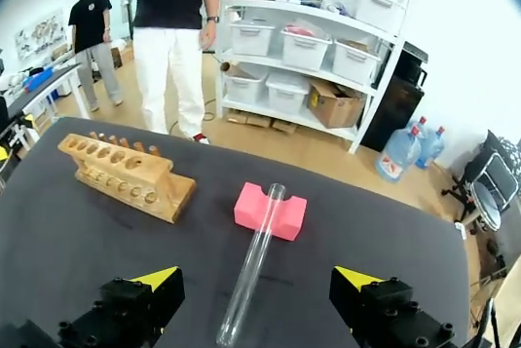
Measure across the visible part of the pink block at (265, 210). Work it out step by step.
Real size ≈ 8.0 cm
Edge pixels: (235, 201), (302, 221)
Size in the image = √((302 − 235)² + (221 − 201)²) = 70 px
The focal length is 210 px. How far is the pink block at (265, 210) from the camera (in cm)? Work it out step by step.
Depth = focal length × real size ÷ size in the image = 210 × 8.0 ÷ 70 = 24.0 cm
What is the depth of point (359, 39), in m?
1.145
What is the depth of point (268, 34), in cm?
98.7
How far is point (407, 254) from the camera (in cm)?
26.1
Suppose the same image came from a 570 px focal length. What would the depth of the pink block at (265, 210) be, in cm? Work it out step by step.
Depth = focal length × real size ÷ size in the image = 570 × 8.0 ÷ 70 = 65.1 cm
